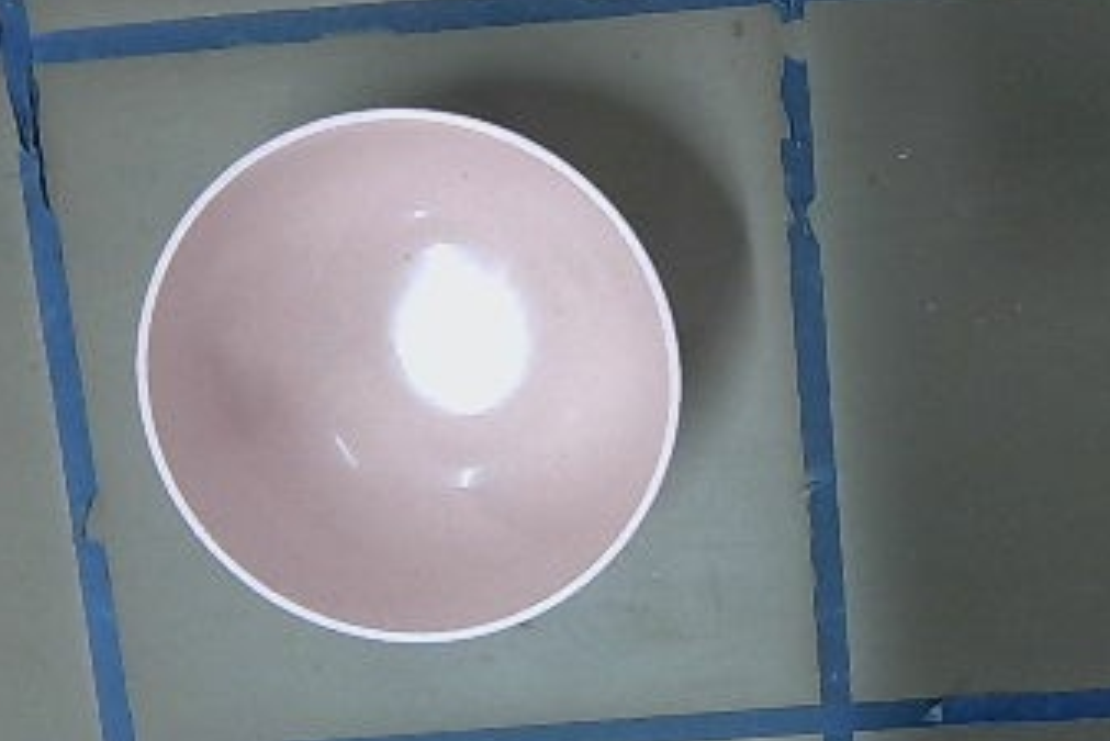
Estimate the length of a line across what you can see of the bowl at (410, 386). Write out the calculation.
Real size ~ 14.9 cm
Edge pixels: (215, 182), (602, 569)
Size in the image = sqrt((602 - 215)**2 + (569 - 182)**2) = 547 px
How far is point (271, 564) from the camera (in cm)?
43.3
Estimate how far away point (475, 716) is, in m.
0.507
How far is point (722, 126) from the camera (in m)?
0.474
